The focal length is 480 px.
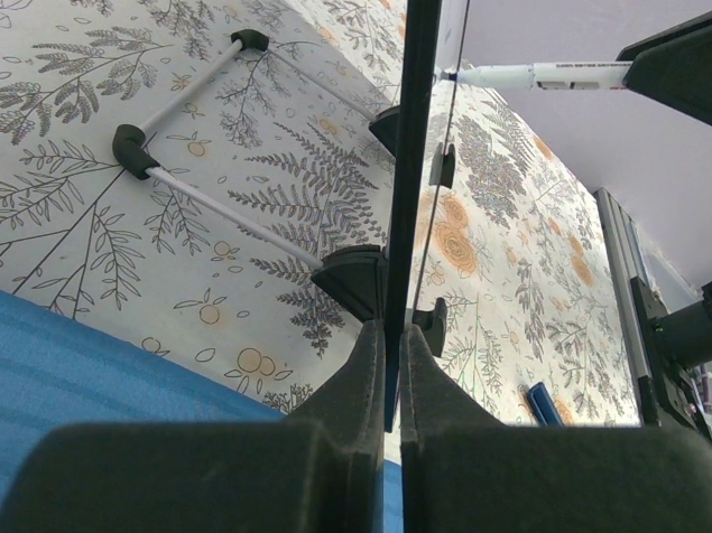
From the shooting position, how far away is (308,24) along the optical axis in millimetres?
395

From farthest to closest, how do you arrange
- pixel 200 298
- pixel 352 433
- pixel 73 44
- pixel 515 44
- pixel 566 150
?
pixel 566 150, pixel 515 44, pixel 73 44, pixel 200 298, pixel 352 433

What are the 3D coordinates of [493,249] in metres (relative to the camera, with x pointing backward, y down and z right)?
(-0.396, -0.015, 0.116)

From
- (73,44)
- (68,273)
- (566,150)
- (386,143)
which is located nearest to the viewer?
(68,273)

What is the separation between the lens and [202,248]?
21.8 centimetres

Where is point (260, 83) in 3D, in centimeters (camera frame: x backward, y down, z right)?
(-31.0, -11.5, -5.9)

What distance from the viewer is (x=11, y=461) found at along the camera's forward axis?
133 mm

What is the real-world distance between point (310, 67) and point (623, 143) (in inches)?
21.47

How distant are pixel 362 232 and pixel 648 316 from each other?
1.301 ft

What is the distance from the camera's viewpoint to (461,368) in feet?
0.932

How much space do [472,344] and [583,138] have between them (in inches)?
21.07

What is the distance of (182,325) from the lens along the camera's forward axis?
0.633 ft

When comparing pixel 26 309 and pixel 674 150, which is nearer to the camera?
pixel 26 309

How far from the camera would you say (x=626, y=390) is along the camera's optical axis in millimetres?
413

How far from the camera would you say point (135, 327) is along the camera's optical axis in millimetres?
182

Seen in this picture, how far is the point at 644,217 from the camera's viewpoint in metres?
0.750

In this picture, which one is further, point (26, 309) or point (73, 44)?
point (73, 44)

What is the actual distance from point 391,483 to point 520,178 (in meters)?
0.496

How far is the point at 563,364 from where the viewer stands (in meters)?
0.364

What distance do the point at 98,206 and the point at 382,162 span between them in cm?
20.3

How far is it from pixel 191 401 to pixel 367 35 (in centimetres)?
40.1

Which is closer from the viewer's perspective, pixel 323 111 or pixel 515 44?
pixel 323 111

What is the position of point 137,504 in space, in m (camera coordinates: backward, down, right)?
(-0.032, 0.015, -0.014)
